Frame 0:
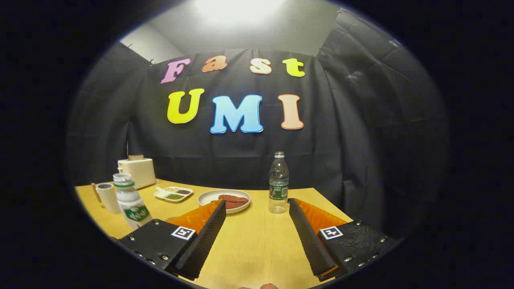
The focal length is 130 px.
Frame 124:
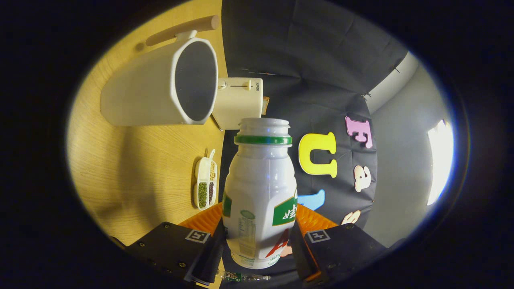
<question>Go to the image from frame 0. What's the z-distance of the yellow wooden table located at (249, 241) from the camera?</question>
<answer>approximately 22.4 cm</answer>
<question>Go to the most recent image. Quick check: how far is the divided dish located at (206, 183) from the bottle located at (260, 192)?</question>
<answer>approximately 29.0 cm</answer>
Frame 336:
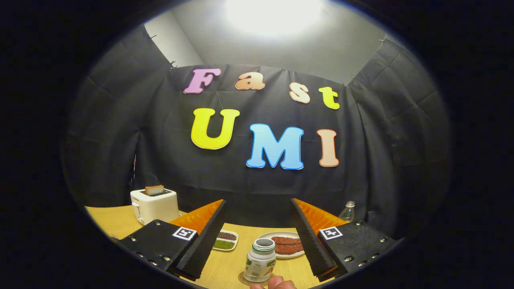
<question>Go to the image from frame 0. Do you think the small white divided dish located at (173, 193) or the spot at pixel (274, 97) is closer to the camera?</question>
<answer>the small white divided dish located at (173, 193)</answer>
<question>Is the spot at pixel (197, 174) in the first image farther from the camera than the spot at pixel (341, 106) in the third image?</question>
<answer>no</answer>
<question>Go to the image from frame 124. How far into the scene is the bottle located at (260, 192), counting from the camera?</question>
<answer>approximately 7.8 cm</answer>
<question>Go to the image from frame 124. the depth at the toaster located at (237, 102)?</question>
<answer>approximately 38.3 cm</answer>
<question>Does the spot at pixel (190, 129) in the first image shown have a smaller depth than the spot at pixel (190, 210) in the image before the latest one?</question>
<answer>no</answer>
